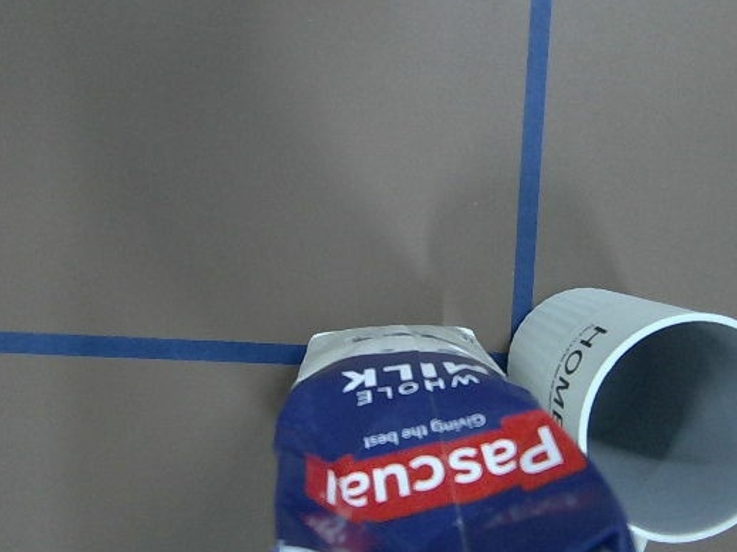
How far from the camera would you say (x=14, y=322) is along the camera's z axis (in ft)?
0.988

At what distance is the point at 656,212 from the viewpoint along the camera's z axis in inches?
12.78

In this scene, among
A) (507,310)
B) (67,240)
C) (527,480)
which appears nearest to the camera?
(527,480)

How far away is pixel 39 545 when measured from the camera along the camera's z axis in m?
0.313

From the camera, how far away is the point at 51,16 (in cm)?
28.9

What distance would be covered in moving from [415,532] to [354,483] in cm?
2.1

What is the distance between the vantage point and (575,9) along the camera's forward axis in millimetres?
310

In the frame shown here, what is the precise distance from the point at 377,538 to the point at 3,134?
24.7 centimetres

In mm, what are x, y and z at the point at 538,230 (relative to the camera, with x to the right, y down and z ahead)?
(83, -22, 320)

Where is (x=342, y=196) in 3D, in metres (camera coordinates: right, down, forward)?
(-0.012, -0.037, 0.309)

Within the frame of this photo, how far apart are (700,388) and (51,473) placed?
0.965 ft

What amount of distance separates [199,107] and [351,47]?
0.075 meters

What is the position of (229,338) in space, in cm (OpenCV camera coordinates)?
(-6.5, 2.9, 31.1)

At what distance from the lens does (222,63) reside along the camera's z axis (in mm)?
298

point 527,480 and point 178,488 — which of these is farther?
point 178,488

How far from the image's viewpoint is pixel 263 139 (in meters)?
0.303

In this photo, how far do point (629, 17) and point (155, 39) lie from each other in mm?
222

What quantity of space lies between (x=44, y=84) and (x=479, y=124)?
197 mm

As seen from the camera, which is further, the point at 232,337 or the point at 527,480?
the point at 232,337

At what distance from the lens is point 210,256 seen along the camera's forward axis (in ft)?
1.005

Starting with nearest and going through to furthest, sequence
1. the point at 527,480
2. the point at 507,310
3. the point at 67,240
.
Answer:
the point at 527,480
the point at 67,240
the point at 507,310

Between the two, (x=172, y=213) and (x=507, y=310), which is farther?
(x=507, y=310)

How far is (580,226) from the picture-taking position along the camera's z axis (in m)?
0.322
